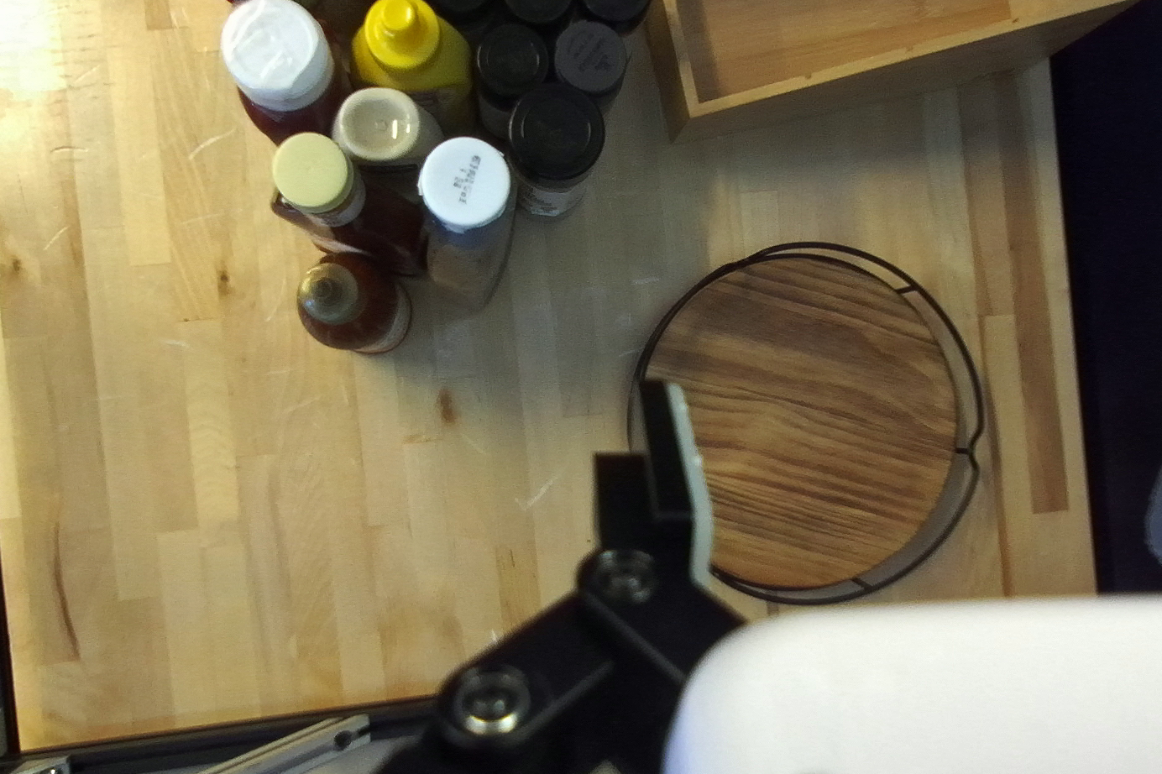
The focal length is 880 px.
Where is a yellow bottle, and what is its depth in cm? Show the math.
Pixel: (411, 49)
Edge pixels: (364, 24), (471, 88)
Span in the image = √((471 − 364)² + (88 − 24)²) = 125 px
Real span ≈ 7.1 cm
Depth = focal length × real span ÷ span in the image = 880 × 7.1 ÷ 125 = 50.0 cm
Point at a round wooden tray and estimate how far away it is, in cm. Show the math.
Pixel: (798, 349)
Edge pixels: (753, 257), (871, 571)
Span in the image = √((871 − 753)² + (571 − 257)²) = 335 px
Real span ≈ 23.2 cm
Depth = focal length × real span ÷ span in the image = 880 × 23.2 ÷ 335 = 60.9 cm
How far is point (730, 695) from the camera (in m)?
0.07
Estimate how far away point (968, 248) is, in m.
0.64
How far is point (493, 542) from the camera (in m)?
0.62
